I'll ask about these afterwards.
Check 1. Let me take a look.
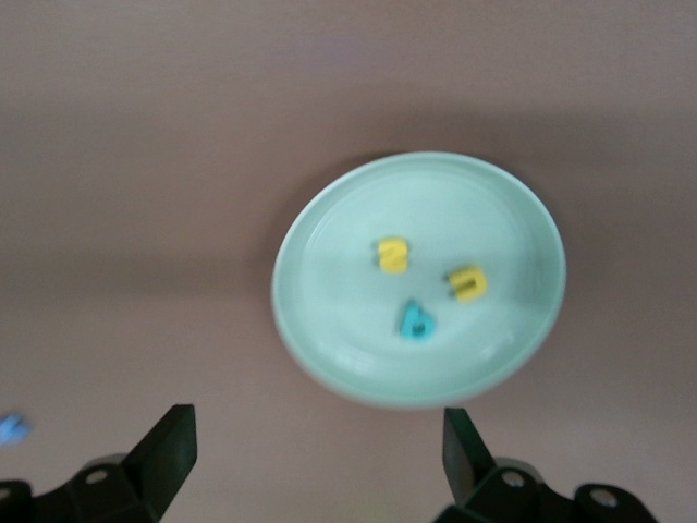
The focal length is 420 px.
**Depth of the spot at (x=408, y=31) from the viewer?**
around 24.0 cm

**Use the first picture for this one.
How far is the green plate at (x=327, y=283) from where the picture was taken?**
around 30.5 cm

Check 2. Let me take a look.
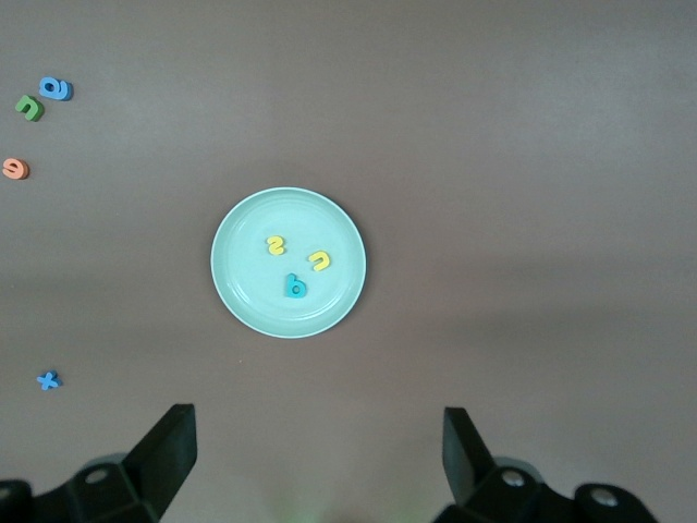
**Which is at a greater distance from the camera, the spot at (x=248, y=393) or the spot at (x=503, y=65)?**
the spot at (x=248, y=393)

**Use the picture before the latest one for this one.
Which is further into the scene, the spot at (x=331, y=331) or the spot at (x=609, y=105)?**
the spot at (x=331, y=331)

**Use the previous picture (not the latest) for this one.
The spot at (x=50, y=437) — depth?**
around 39.9 cm

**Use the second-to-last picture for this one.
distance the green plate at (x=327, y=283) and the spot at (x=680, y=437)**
around 35.7 cm

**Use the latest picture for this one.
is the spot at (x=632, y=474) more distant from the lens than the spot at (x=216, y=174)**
yes

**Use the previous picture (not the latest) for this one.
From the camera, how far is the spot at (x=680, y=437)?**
around 38.2 cm

